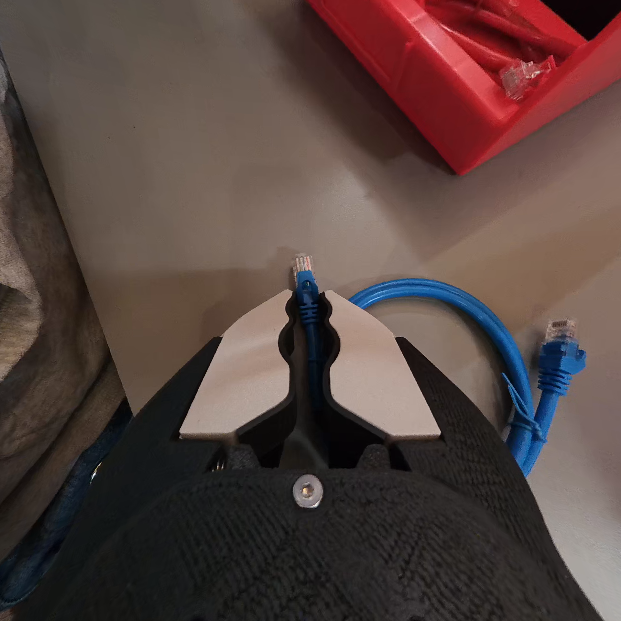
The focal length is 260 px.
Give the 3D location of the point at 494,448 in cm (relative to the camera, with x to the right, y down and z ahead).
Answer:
(4.3, 3.2, 6.1)

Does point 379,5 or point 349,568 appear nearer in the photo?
point 349,568

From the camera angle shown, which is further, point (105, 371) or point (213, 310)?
point (105, 371)

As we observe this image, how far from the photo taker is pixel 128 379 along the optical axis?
137mm

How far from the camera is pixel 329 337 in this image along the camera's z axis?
101 mm

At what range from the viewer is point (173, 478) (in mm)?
55

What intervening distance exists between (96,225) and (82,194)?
0.02 metres

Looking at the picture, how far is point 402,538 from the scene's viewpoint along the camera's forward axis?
44 millimetres

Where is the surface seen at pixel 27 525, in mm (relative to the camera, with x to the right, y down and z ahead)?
(-180, 136, 166)

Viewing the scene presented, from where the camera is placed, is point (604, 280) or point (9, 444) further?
point (604, 280)

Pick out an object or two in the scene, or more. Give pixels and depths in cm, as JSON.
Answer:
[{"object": "grey bench", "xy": [201, 151], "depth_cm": 16.8}]

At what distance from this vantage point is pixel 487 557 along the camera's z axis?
42 mm

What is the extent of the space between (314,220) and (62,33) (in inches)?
8.98

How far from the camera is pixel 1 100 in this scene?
14.0 centimetres

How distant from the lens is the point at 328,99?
0.18 meters

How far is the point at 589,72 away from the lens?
108mm

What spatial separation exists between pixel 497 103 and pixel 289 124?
4.60 inches

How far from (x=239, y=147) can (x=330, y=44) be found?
4.17 inches
